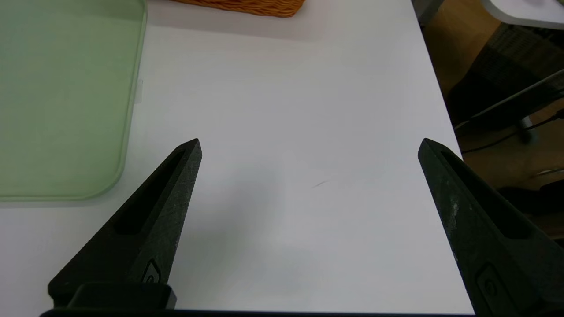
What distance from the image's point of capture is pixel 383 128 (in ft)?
1.176

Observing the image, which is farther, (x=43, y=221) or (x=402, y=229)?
(x=402, y=229)

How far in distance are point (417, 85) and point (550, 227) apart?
1455mm

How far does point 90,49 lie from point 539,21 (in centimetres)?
75.8

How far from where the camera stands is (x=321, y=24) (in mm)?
409

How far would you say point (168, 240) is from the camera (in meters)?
0.084

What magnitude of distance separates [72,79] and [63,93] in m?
0.018

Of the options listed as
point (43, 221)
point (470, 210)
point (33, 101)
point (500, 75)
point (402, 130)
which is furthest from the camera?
point (500, 75)

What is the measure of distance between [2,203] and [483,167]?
174.4 centimetres

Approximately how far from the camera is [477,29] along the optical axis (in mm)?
1710

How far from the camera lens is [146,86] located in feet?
1.021

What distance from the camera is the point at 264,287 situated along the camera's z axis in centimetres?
25.9

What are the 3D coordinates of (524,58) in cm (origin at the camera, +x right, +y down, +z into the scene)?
(100.1, -42.4, 118.0)

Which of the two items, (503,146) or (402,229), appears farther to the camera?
(503,146)

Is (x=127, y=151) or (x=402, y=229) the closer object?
(x=127, y=151)

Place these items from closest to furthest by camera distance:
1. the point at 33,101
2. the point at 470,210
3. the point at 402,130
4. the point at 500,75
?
1. the point at 470,210
2. the point at 33,101
3. the point at 402,130
4. the point at 500,75

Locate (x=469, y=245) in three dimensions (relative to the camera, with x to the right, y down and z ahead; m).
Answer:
(0.054, 0.025, 0.083)

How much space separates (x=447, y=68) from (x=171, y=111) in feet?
5.377

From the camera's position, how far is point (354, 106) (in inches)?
14.27

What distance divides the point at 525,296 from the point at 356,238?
239 millimetres

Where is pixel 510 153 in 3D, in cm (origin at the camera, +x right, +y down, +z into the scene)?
(121.8, -3.7, 152.6)

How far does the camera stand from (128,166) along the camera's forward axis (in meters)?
0.274

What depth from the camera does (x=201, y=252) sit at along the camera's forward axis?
0.259 meters
